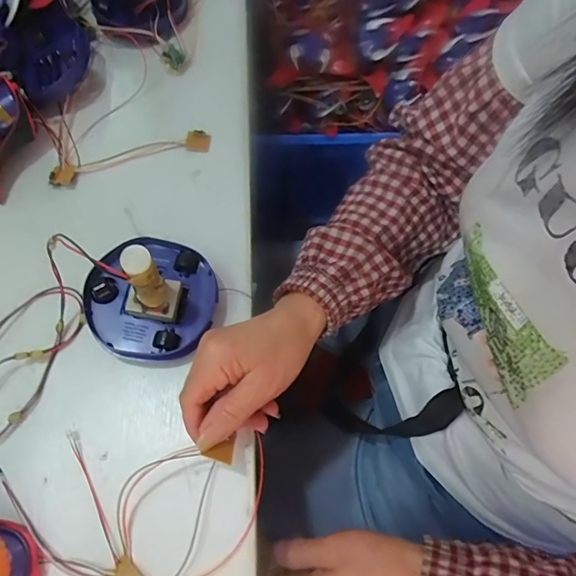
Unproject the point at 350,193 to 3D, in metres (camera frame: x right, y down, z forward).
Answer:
(0.051, -0.082, 0.405)

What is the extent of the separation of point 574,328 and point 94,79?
20.04 inches

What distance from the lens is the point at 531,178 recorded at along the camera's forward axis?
25.6cm

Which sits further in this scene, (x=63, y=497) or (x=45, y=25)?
(x=45, y=25)

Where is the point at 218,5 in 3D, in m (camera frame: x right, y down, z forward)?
(-0.089, -0.341, 0.546)

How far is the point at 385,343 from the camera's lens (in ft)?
1.478

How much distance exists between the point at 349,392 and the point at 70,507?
0.366 m

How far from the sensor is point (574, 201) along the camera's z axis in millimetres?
232

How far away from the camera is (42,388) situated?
33.8 centimetres

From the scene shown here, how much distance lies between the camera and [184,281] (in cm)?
37.1

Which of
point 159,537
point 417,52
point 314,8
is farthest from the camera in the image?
point 314,8

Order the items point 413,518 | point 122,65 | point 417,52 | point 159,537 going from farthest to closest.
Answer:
point 417,52 > point 122,65 > point 413,518 > point 159,537

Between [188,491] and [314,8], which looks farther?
[314,8]

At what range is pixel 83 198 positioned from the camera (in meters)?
0.444

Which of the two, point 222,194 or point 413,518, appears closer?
point 413,518

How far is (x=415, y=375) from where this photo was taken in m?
0.416

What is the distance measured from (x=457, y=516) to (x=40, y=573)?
0.371 metres

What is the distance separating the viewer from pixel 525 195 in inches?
10.18

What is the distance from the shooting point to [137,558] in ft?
0.966

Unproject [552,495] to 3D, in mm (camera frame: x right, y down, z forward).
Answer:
(179, 145, 322)

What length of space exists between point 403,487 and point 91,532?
0.303 metres

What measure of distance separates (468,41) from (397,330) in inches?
17.38

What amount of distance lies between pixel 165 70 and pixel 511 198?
0.392 meters
